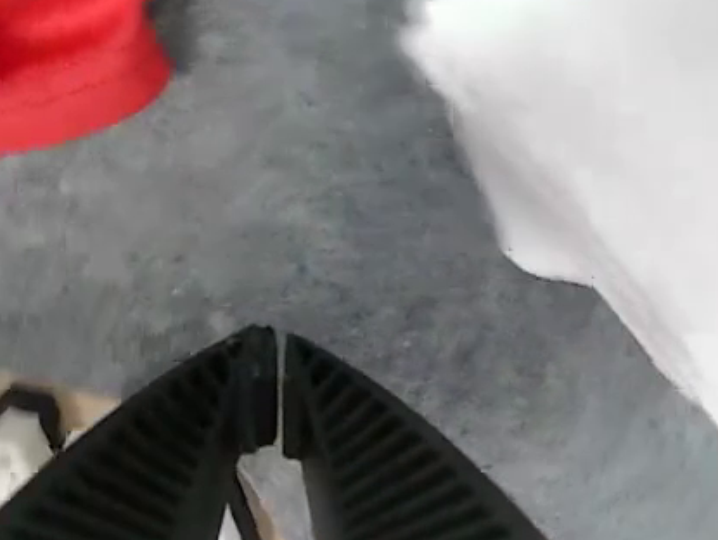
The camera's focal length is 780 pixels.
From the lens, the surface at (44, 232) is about 22.0 centimetres away.
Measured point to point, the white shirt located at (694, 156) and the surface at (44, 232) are 16.9 centimetres apart.
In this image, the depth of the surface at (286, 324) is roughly 23.5 centimetres.
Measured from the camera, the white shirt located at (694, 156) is 14.4 centimetres away.
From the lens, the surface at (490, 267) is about 22.9 centimetres away.
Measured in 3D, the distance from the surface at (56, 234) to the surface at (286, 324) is 7.1 centimetres.
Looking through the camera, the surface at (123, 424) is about 10.5 centimetres away.
